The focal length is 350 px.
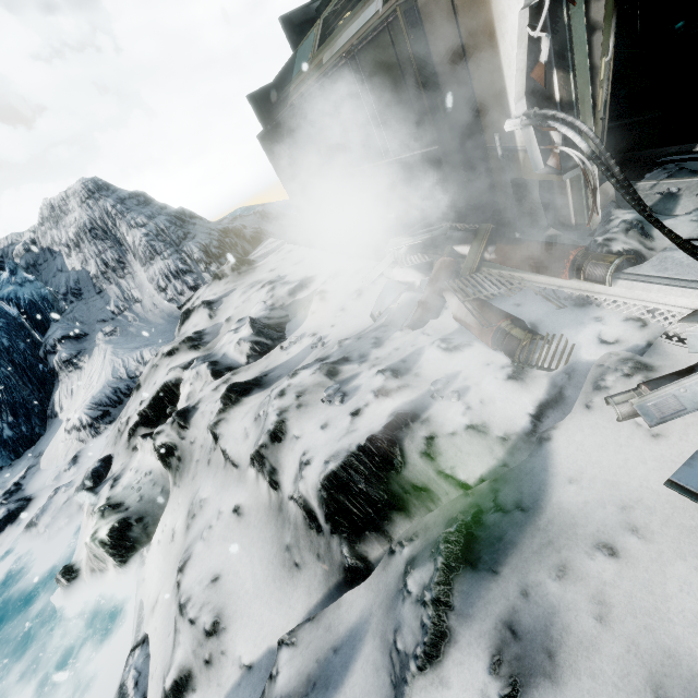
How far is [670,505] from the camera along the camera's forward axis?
77.4 inches

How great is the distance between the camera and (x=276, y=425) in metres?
3.37

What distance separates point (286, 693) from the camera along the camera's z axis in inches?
87.4

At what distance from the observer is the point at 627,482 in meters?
2.15

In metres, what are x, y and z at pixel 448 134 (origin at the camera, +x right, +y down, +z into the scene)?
(1.30, -2.80, 4.56)

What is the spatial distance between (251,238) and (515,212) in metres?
11.3

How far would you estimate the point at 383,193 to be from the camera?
6.29 meters

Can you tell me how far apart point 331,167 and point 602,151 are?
5641 mm

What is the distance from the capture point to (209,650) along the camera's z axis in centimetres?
287

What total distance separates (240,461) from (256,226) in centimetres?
1254

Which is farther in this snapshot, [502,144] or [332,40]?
[332,40]

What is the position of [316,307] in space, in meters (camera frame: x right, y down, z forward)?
(-0.58, -0.75, 6.26)

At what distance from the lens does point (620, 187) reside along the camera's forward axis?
268 centimetres

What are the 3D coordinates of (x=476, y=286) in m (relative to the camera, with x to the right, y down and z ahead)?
(1.53, -0.76, 4.21)

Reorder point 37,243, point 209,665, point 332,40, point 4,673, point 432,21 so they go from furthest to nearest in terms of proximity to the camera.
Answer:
1. point 37,243
2. point 332,40
3. point 4,673
4. point 432,21
5. point 209,665

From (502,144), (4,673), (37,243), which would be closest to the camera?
(502,144)

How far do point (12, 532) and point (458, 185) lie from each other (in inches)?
398

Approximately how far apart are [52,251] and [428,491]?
16.8 meters

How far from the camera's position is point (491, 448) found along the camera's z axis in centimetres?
272

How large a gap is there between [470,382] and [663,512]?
1446mm

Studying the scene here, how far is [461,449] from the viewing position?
2.76 m

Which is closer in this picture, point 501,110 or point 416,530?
point 416,530
